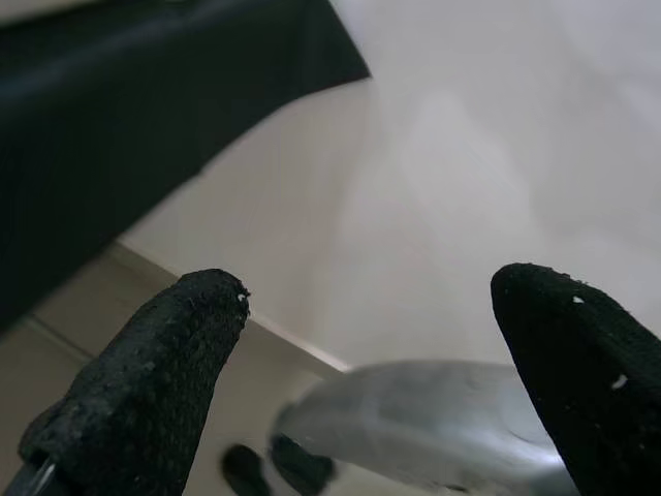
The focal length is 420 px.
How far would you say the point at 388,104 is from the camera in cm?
45.5

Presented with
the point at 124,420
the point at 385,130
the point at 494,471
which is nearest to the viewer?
the point at 124,420

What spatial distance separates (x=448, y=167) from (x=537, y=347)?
42.9cm

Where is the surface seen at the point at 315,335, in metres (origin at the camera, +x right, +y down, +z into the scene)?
(-0.039, 0.179, 0.848)

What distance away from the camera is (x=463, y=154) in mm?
470

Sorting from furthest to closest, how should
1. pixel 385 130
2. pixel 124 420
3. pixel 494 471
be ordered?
pixel 385 130 → pixel 494 471 → pixel 124 420

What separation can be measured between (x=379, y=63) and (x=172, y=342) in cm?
41.9

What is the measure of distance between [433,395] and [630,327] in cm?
25.7

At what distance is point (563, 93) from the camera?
0.400 meters

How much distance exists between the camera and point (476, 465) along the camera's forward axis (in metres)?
0.266

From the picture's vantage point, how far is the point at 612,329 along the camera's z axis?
0.069m

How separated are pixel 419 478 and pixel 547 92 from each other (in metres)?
0.364

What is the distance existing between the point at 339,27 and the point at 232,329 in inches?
14.97

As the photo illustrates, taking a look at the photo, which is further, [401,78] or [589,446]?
[401,78]

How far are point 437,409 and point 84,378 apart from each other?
277 millimetres

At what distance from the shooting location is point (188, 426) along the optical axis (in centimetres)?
7.3

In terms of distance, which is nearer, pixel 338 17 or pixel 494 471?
pixel 494 471

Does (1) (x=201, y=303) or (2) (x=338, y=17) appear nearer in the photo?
(1) (x=201, y=303)

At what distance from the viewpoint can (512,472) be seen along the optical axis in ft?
0.823

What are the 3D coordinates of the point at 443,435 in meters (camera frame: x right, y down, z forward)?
(0.074, 0.129, 0.284)

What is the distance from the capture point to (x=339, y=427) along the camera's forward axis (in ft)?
1.117

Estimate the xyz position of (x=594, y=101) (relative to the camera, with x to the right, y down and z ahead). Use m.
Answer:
(0.248, -0.139, 0.397)

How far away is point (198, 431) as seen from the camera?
7.9 centimetres
